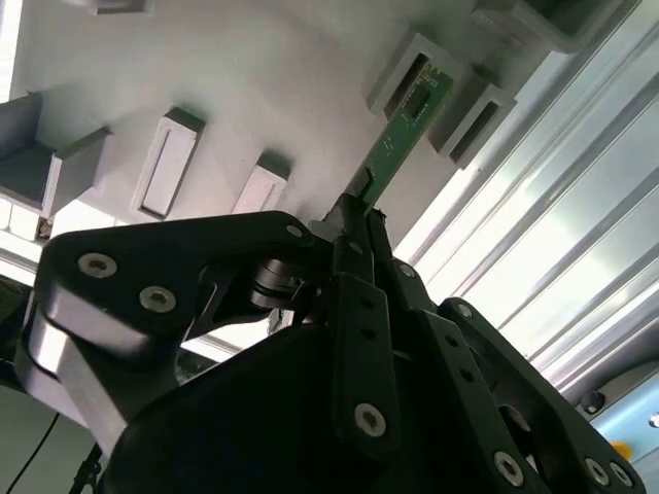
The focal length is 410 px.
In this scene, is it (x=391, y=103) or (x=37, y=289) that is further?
(x=391, y=103)

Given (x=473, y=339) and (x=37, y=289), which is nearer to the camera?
(x=37, y=289)

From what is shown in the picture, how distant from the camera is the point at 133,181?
0.214m

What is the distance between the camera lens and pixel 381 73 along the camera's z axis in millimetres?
182

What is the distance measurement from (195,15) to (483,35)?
0.124 m

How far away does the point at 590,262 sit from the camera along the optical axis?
244 millimetres

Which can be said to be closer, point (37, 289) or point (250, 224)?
point (37, 289)

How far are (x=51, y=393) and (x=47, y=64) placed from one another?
0.567 ft

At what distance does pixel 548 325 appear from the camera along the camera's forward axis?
27.1 cm

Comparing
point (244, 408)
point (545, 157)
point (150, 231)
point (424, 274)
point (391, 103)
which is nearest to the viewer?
point (244, 408)

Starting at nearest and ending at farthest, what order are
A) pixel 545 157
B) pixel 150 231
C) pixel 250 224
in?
1. pixel 150 231
2. pixel 250 224
3. pixel 545 157

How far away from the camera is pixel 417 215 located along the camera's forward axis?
0.222 m

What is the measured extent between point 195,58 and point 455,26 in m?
0.115

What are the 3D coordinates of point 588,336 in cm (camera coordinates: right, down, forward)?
(17.7, 6.2, 27.5)

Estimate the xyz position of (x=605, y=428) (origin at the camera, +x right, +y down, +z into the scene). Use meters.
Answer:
(0.183, 0.121, 0.265)

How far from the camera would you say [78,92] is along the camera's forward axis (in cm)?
19.1

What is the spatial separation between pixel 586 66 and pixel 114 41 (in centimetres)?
21.5

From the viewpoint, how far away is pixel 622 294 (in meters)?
0.255

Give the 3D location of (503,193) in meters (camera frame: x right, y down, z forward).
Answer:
(0.096, -0.028, 0.222)

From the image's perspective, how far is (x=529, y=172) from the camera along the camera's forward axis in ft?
0.706

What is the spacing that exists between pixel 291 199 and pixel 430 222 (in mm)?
80

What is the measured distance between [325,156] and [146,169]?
8.9cm

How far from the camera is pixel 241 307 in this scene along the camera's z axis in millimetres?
106
